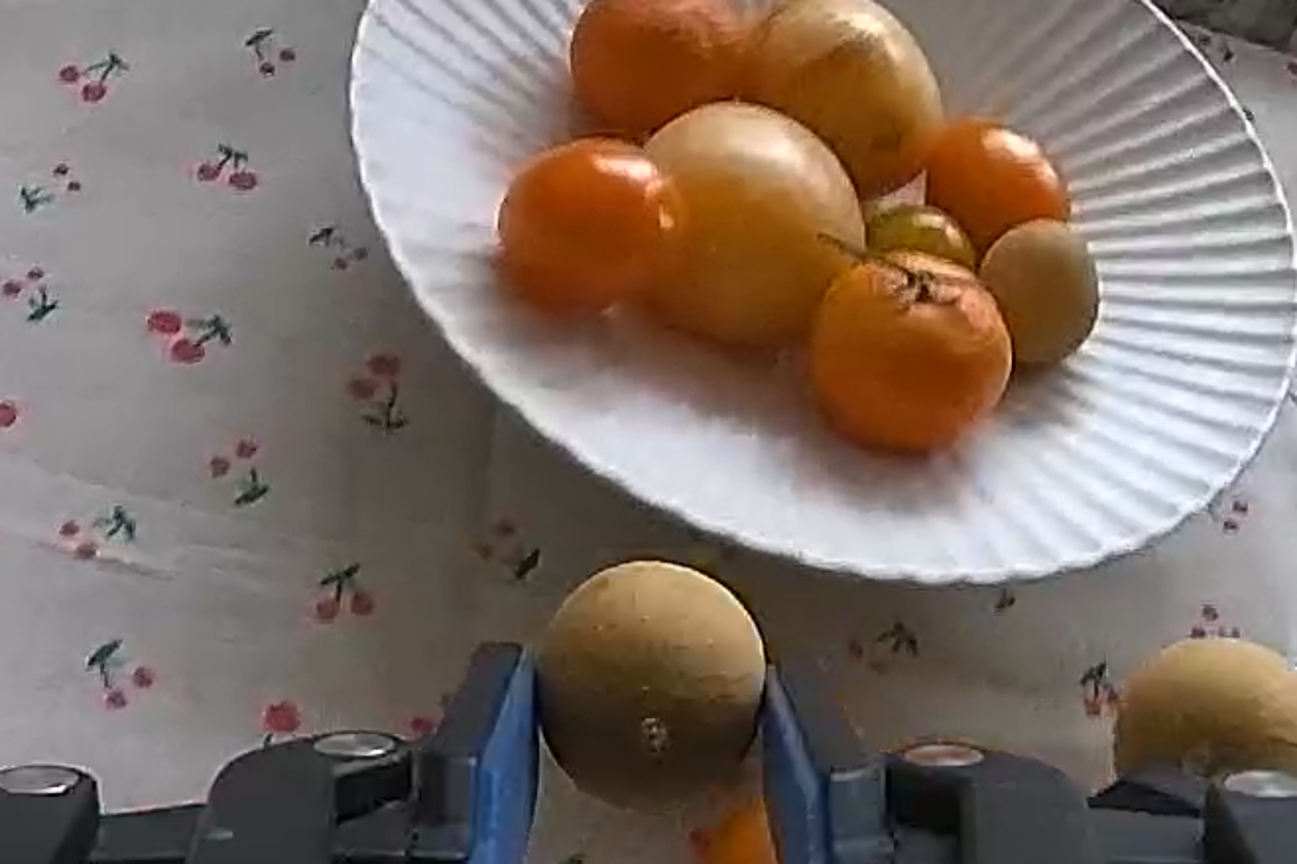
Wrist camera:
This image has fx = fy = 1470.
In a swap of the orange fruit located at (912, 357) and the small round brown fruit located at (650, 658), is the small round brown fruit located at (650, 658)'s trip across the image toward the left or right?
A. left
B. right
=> B
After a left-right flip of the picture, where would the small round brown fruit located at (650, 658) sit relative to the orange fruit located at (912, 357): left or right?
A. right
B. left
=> A
